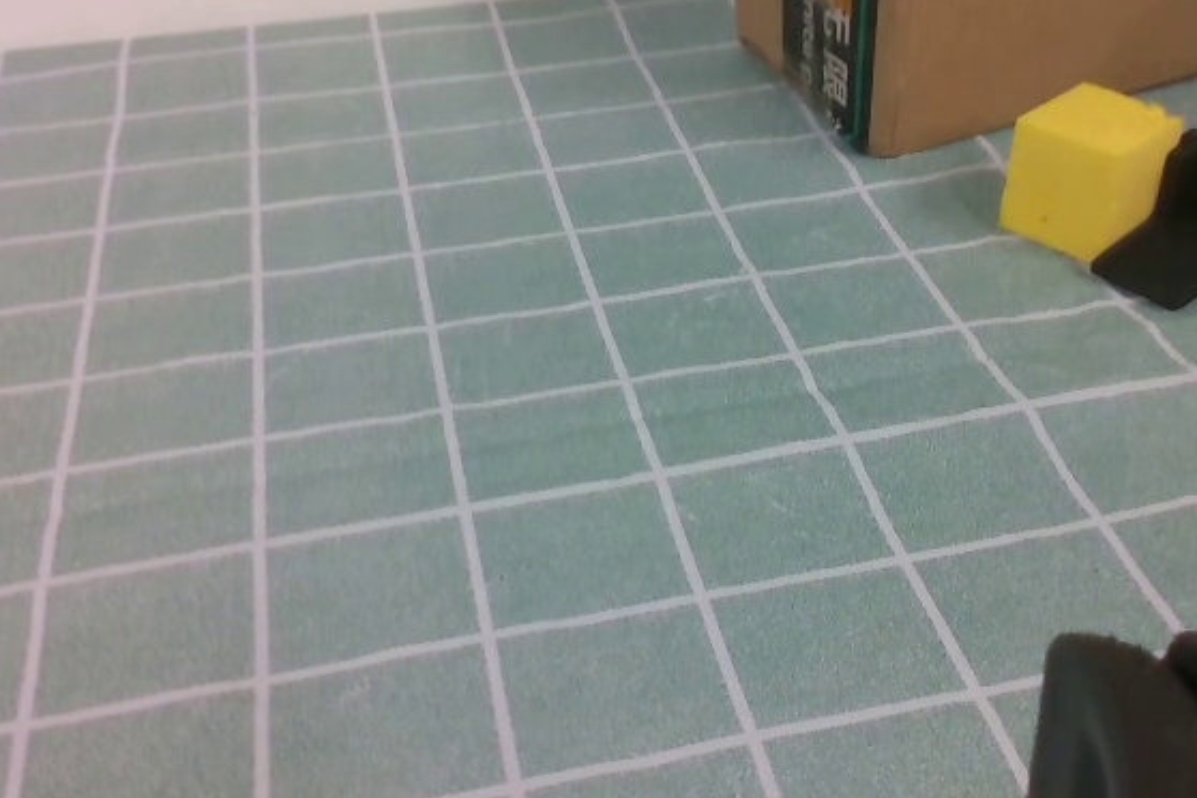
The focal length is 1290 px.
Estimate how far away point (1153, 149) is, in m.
0.382
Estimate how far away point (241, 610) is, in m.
0.306
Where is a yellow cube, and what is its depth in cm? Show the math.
Location: (1092, 149)
Opposite edges: (1052, 246), (1114, 93)
Size in pixels = √((1114 − 1052)² + (246 − 93)²) = 165 px
True size ≈ 4.9 cm
Depth = focal length × true size / size in pixels = 1290 × 4.9 / 165 = 38.3 cm
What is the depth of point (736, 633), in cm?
28.9
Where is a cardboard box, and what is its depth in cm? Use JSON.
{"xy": [944, 28], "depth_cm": 43.1}
